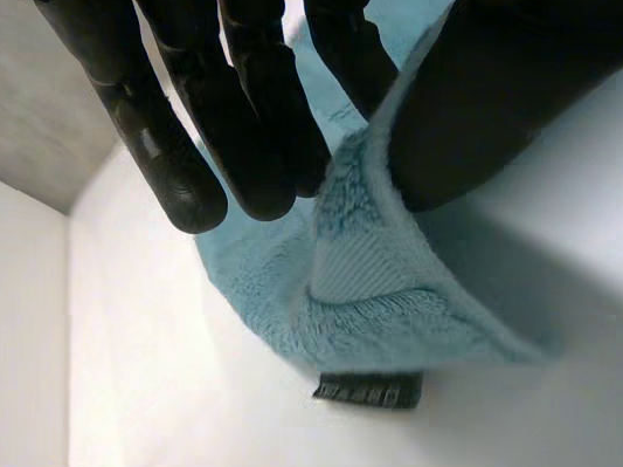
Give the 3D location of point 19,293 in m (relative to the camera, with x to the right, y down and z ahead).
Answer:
(-0.307, 0.063, 0.483)

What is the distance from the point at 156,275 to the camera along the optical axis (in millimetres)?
401

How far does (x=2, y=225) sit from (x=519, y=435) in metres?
0.604

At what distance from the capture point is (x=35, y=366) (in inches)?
16.55

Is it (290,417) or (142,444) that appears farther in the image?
(142,444)

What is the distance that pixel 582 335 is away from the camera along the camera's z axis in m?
0.166

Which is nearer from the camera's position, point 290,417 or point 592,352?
point 592,352

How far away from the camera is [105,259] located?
49.9 cm

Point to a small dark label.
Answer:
(369, 387)

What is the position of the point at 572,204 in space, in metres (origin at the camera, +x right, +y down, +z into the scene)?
(0.109, -0.012, 0.188)

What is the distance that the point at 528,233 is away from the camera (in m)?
0.195

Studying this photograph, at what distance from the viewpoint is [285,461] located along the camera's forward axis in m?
0.227

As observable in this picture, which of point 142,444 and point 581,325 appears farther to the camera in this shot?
point 142,444

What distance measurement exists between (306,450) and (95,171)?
0.619 meters

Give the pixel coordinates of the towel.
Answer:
(375, 293)

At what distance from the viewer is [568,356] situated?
167mm

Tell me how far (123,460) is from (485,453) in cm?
25.2

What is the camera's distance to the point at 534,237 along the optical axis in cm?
19.2

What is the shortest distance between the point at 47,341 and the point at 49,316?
3.7 cm
